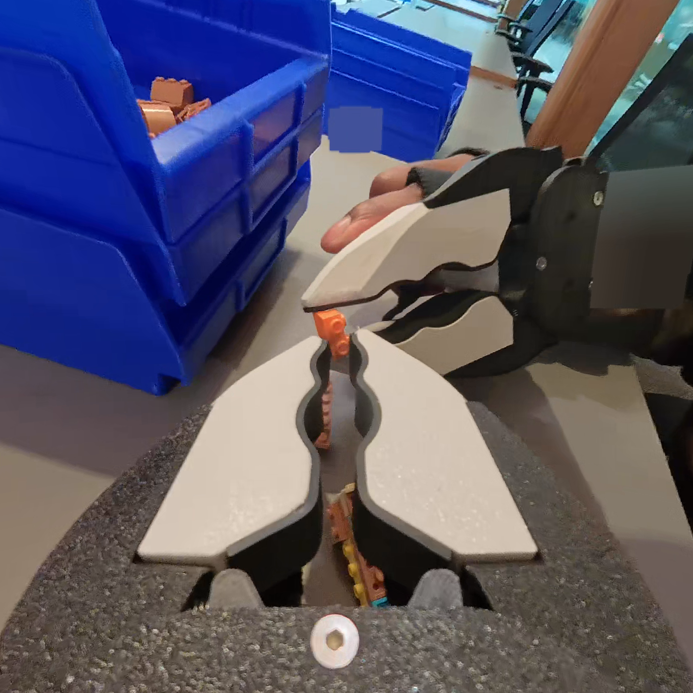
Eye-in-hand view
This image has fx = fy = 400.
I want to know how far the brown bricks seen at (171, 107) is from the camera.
Seen from the camera, the brown bricks seen at (171, 107) lies at a depth of 10.4 in.
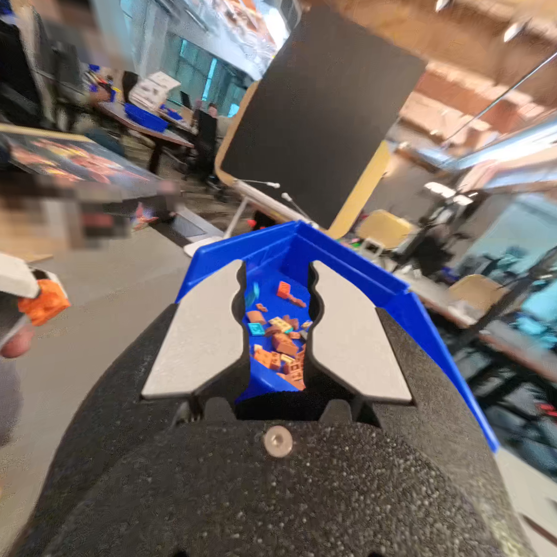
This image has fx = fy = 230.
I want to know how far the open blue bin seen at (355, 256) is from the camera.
Seen from the camera, the open blue bin seen at (355, 256) lies at a depth of 15.4 in.
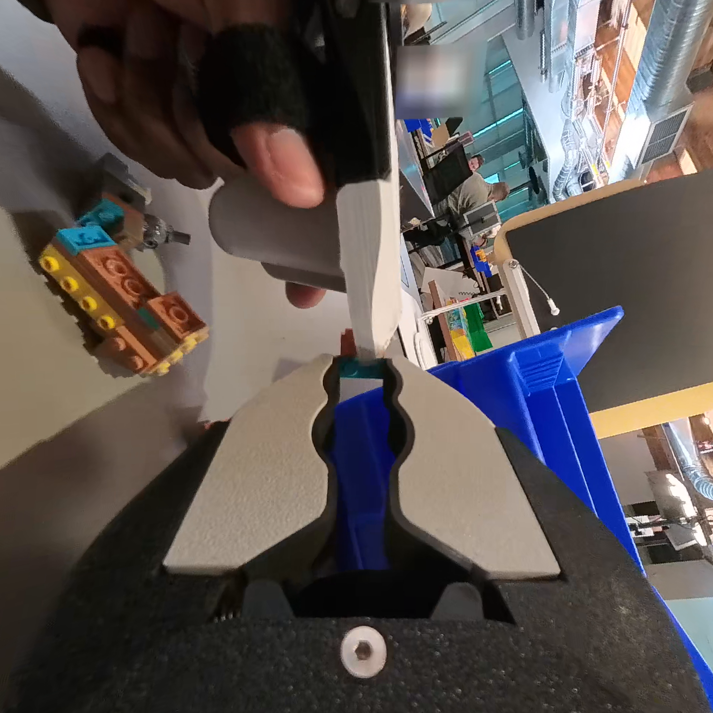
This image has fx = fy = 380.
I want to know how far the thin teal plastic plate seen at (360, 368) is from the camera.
Seen from the camera, the thin teal plastic plate seen at (360, 368) lies at a depth of 5.2 in.
